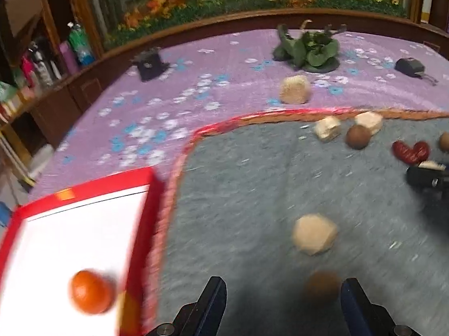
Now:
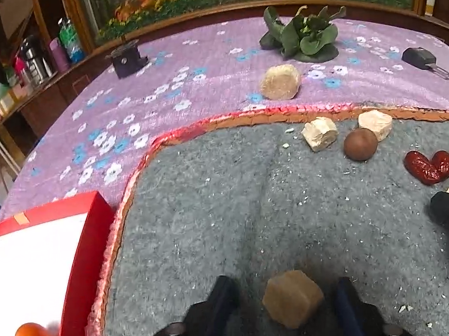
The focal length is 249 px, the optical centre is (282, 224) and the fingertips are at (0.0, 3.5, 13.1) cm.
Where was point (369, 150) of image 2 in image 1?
[365, 140]
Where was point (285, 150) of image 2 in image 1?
[302, 141]
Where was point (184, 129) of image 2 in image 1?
[221, 123]
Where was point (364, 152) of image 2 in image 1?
[361, 142]
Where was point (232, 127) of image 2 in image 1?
[261, 123]
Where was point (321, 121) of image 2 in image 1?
[329, 119]
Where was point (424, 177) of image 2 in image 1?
[406, 159]
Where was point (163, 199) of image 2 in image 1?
[210, 174]
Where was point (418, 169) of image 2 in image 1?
[401, 154]
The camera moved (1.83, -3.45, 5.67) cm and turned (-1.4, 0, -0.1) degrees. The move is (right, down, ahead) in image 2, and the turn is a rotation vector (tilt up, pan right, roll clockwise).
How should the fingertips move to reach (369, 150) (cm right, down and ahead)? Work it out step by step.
Same point in image 1: (365, 140)
Lens distortion: too large to triangulate
Depth ≈ 16.3 cm
Right of the camera ≈ 6.1 cm
Down from the camera ≈ -5.3 cm
Offset = (right, down, depth) - fingertips = (6.1, -5.3, 16.3) - (0.0, 3.5, 13.1) = (6.1, -8.8, 3.2) cm
Between the fingers? no
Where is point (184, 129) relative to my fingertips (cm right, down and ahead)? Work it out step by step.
Same point in image 1: (221, 123)
Lens distortion: too large to triangulate
Depth ≈ 19.9 cm
Right of the camera ≈ -8.8 cm
Down from the camera ≈ -8.5 cm
Offset = (right, down, depth) - fingertips = (-8.8, -8.5, 19.9) - (0.0, 3.5, 13.1) = (-8.8, -12.0, 6.8) cm
Between the fingers? no
